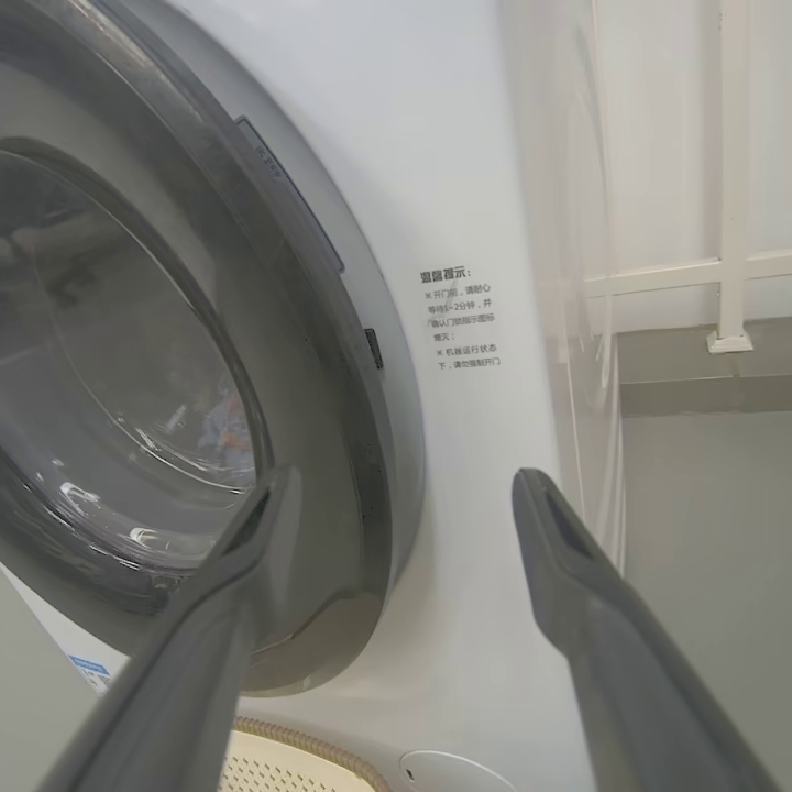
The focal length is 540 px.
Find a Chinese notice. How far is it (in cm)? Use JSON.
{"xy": [462, 322], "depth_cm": 23.9}
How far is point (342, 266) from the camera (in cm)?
22.5
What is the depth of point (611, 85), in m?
0.943
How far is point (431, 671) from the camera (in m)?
0.377
